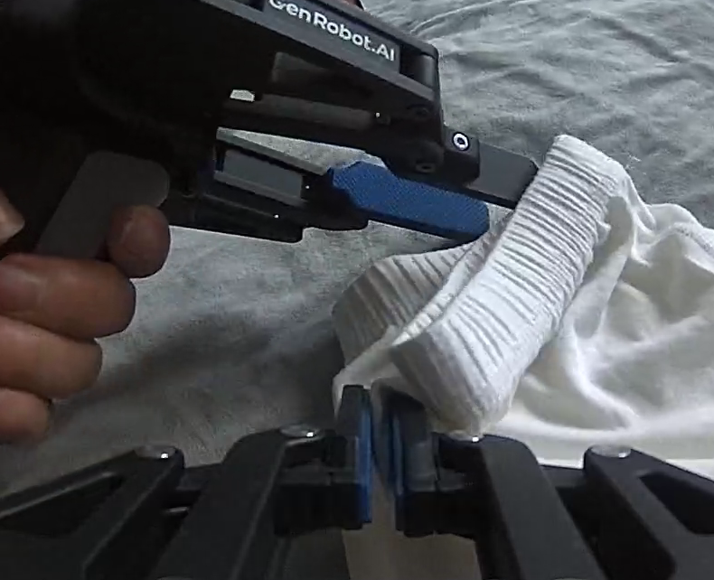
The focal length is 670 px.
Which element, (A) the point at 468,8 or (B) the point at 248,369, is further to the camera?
(A) the point at 468,8

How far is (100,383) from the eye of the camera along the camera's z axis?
0.797 feet

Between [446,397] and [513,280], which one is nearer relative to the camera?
[446,397]

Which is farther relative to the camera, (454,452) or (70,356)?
(70,356)

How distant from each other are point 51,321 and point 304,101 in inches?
3.11

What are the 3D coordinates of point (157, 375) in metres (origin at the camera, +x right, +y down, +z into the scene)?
(-0.073, 0.032, 0.238)

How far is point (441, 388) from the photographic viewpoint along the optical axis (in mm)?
133

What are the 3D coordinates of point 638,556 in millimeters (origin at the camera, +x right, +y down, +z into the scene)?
(31, 30, 66)

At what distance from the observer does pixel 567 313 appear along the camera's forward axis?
179mm

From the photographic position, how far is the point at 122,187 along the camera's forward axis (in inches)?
6.33

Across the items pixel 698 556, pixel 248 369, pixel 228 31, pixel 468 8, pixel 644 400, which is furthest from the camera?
pixel 468 8

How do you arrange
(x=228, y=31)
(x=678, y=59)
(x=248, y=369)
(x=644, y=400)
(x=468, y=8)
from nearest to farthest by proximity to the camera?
1. (x=228, y=31)
2. (x=644, y=400)
3. (x=248, y=369)
4. (x=678, y=59)
5. (x=468, y=8)

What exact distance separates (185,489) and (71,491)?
16 millimetres

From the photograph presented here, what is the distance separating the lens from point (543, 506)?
75 mm

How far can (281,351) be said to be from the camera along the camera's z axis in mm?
229

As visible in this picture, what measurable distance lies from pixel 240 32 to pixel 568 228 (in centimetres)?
10.6

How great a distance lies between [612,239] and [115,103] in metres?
0.143

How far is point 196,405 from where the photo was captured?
221 mm

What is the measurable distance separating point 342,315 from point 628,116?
0.143 metres

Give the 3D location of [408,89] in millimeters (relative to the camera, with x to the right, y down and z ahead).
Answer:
(11, -45, 147)

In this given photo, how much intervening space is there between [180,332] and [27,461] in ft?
0.258

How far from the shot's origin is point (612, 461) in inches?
3.38

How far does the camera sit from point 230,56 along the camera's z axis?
5.41 inches
